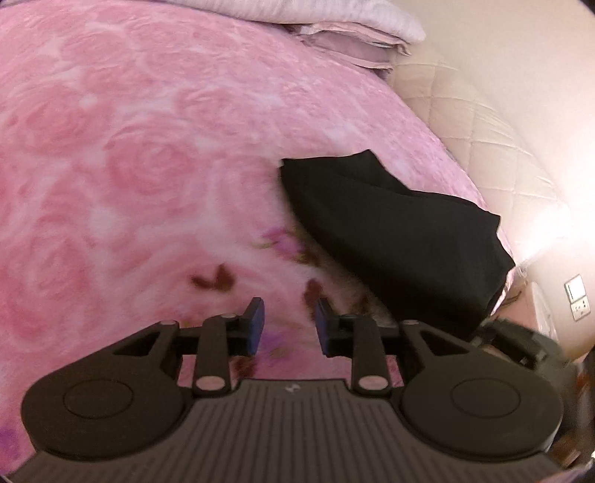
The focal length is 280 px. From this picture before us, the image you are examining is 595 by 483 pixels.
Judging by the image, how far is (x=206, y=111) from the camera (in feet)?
0.885

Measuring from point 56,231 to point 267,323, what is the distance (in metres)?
0.148

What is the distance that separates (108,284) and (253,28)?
663 mm

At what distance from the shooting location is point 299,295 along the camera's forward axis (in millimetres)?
199

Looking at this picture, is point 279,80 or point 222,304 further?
point 279,80

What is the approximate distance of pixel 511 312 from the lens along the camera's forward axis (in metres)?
0.649

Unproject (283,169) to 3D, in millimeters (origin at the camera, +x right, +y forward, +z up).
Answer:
(-8, 253, 65)

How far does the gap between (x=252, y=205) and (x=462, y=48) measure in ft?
3.926

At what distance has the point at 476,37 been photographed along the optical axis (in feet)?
2.394

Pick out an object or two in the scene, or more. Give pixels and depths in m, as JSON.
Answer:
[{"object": "pink bed", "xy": [149, 149], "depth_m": 0.201}]

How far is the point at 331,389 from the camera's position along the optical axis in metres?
0.060

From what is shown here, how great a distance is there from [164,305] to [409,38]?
1.033 m

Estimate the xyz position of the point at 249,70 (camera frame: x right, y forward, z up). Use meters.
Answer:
(-0.068, 0.386, 0.271)

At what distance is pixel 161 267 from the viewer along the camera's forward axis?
0.512ft

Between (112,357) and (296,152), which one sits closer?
(112,357)

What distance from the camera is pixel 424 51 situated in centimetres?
76.8

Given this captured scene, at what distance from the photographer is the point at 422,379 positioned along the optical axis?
0.194 feet

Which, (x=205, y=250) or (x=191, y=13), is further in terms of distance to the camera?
(x=191, y=13)
